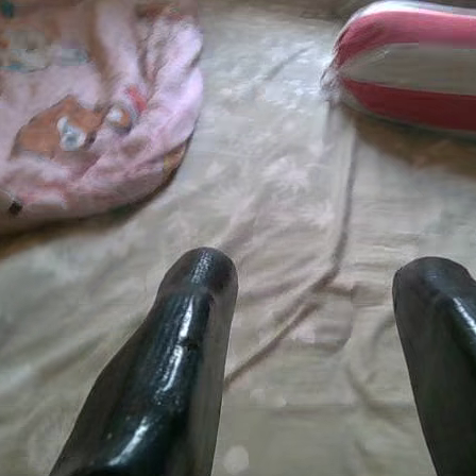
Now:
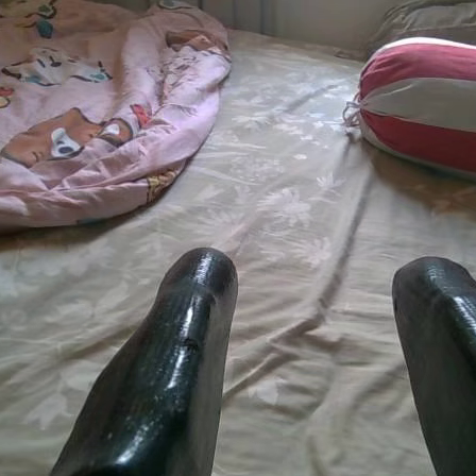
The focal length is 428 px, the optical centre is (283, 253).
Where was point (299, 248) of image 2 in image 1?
[306, 212]
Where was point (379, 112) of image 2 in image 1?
[361, 79]
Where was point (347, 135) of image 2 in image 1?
[327, 100]
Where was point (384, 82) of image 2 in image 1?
[360, 50]
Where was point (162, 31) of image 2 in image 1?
[129, 3]
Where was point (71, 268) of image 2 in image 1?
[114, 250]
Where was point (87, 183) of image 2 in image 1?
[110, 173]
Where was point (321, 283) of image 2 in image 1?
[331, 240]
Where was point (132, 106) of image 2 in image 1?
[125, 90]
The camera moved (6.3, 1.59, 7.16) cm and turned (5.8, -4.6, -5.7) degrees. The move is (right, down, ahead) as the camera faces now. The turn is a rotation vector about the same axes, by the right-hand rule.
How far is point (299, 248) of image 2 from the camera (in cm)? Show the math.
In image 1: (306, 212)
Lens distortion: small
With the camera's turn undone = (306, 212) rotated by (-5.8, 4.6, 5.7) degrees = (342, 259)
Disparity in x = 342 - 299 = 43 px
Pixels from centre = 342 - 283 = 59 px
Depth = (focal length × move right - pixels from centre × move ahead) / disparity = (428 × 6.3 - 59 × 7.16) / 43 = (2696.4 - 422.44) / 43 = 2273.96 / 43 = 52.9 cm
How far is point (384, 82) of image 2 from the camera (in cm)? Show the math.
In image 1: (360, 50)
Lens distortion: small
With the camera's turn undone = (360, 50) rotated by (-5.8, 4.6, 5.7) degrees = (410, 107)
Disparity in x = 410 - 384 = 26 px
Pixels from centre = 410 - 283 = 127 px
Depth = (focal length × move right - pixels from centre × move ahead) / disparity = (428 × 6.3 - 127 × 7.16) / 26 = (2696.4 - 909.32) / 26 = 1787.08 / 26 = 68.7 cm
